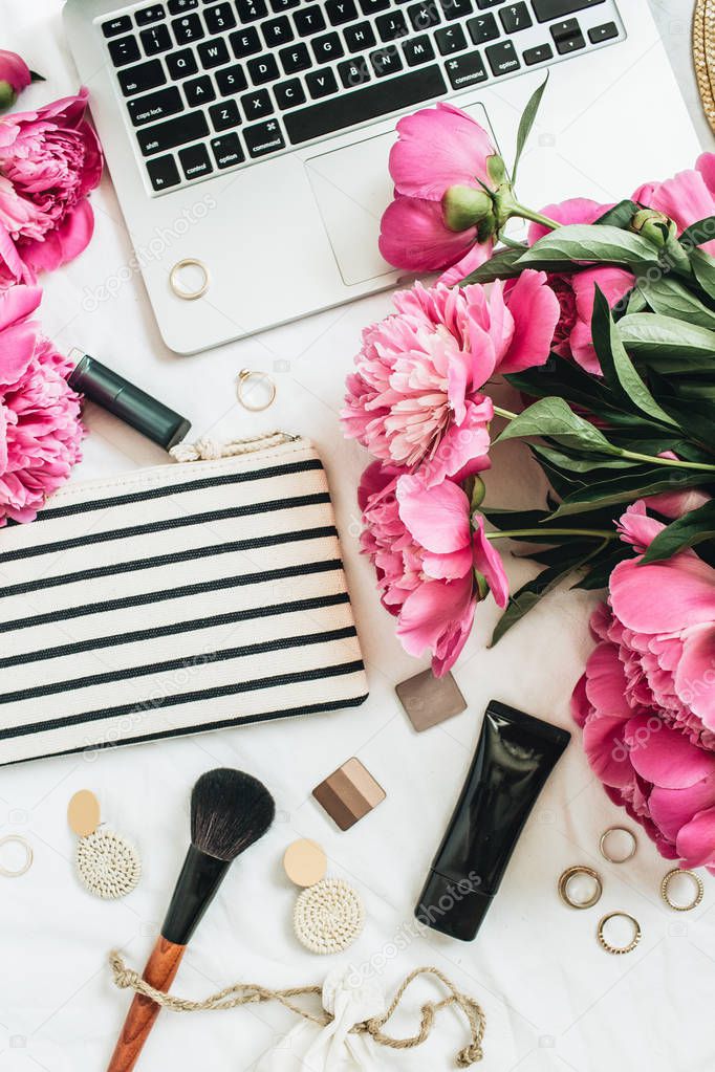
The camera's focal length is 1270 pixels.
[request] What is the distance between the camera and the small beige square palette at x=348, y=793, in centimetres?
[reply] 73.5 centimetres
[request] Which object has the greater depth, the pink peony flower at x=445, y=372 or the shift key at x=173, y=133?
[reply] the shift key
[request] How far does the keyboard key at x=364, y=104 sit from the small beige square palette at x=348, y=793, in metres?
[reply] 0.394 metres
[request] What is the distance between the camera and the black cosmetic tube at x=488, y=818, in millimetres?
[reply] 727 millimetres
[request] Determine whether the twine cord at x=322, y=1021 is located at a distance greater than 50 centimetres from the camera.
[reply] yes
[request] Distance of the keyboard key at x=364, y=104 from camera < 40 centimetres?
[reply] no
